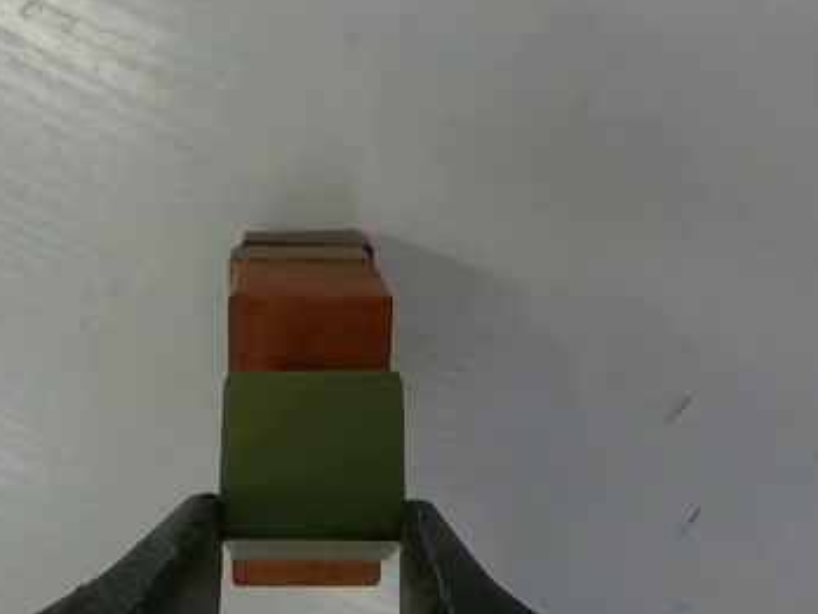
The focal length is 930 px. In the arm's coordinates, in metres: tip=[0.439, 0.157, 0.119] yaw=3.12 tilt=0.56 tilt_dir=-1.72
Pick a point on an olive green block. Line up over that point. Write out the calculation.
Olive green block: pixel (311, 443)
Where the gripper would land: (309, 521)
Error right in the image ≈ 0.001 m
Error up in the image ≈ 0.011 m
Image right, in the arm's axes = (cos(yaw), sin(yaw)) = (cos(3.12), sin(3.12)) = (-1.000, 0.022)
Image up, in the arm's axes = (-sin(yaw), cos(yaw)) = (-0.022, -1.000)
Move = error right * image right + error up * image up = 0.001 * (-1.000, 0.022) + 0.011 * (-0.022, -1.000) = (-0.001, -0.011) m
Goal = tip + move = (0.439, 0.157) + (-0.001, -0.011) = (0.438, 0.146) m
Distance to move = sqrt((-0.001)^2 + (-0.011)^2) = 0.011 m
Lined up to begin with (within 0.02 m)? 0.011 < 0.02, so yes
